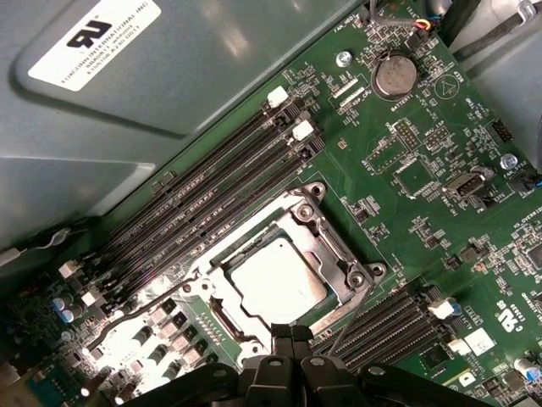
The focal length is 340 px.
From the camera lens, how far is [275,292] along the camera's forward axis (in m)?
0.18

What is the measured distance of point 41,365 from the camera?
20.6 cm

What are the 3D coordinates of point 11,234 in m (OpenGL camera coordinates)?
(-0.113, -0.011, -0.144)

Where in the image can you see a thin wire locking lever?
(352,318)

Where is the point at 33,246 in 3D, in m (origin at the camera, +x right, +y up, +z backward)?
(-0.121, -0.019, -0.168)

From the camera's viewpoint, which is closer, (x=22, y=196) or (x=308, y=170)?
(x=22, y=196)

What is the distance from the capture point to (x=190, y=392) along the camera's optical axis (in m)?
0.09

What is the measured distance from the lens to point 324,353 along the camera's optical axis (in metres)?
0.19

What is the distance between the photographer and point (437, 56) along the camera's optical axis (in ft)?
0.56

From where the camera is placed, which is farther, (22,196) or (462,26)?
(462,26)

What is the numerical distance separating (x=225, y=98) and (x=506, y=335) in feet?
0.65

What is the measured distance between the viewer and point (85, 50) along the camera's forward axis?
0.07 m

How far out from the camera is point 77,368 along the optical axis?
209 mm

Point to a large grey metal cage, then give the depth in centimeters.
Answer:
(127, 110), 11.2 centimeters

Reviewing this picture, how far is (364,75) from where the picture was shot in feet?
0.57

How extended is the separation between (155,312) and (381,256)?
0.13m

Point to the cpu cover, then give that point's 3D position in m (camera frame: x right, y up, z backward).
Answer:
(314,247), at (0.023, -0.021, -0.180)

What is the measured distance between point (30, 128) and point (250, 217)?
0.379ft

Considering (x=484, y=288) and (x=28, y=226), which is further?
(x=484, y=288)

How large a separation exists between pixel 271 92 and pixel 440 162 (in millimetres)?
96
